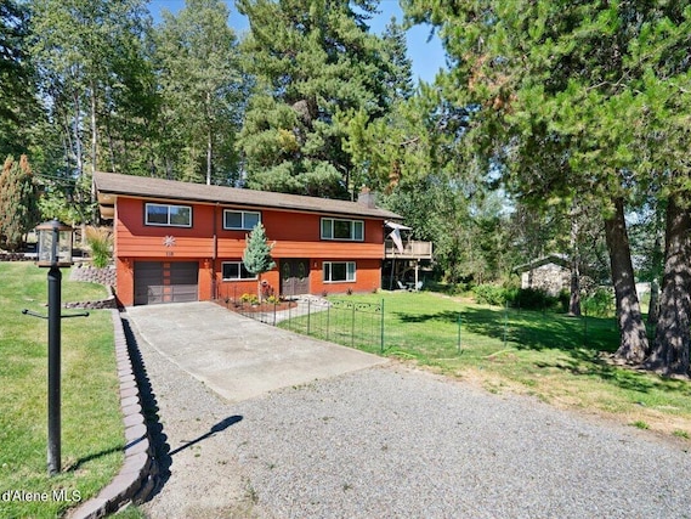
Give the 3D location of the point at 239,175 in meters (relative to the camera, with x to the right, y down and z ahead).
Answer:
(-10.46, -8.31, 35.80)

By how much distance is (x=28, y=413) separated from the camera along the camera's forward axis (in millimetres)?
4097

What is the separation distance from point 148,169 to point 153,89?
7.69 metres

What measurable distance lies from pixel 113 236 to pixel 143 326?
274 inches

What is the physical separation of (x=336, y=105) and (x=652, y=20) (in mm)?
21542

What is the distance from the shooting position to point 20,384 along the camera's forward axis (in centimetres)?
484

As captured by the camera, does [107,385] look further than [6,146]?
No

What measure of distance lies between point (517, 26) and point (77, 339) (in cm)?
1065

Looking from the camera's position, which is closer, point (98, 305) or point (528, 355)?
point (528, 355)

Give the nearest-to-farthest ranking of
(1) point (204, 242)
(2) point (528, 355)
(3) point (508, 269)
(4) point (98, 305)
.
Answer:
1. (2) point (528, 355)
2. (4) point (98, 305)
3. (1) point (204, 242)
4. (3) point (508, 269)

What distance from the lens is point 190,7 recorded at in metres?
27.8

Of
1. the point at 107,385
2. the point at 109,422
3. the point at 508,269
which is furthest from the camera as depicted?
the point at 508,269

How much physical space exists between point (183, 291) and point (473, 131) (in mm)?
13461

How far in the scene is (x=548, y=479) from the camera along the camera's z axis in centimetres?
367

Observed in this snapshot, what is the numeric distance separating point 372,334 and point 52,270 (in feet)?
28.9

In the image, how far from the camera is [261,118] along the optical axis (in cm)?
2630

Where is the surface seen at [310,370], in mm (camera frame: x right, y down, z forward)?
(-696, 2187, 7156)

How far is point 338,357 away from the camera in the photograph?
8.02m

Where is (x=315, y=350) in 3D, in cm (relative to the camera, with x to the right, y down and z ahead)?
(-72, 216, 856)

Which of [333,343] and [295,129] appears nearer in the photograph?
[333,343]

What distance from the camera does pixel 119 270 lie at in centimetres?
1429

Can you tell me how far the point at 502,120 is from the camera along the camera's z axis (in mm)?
7450

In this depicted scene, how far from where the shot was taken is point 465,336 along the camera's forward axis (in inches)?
456
